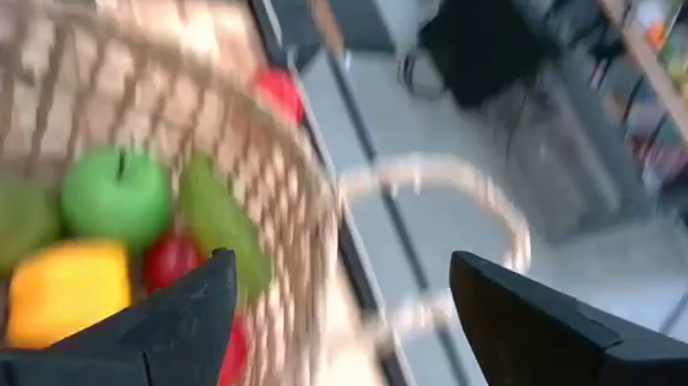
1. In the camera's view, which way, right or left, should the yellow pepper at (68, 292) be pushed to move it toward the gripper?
right
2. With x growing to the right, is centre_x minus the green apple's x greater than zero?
yes
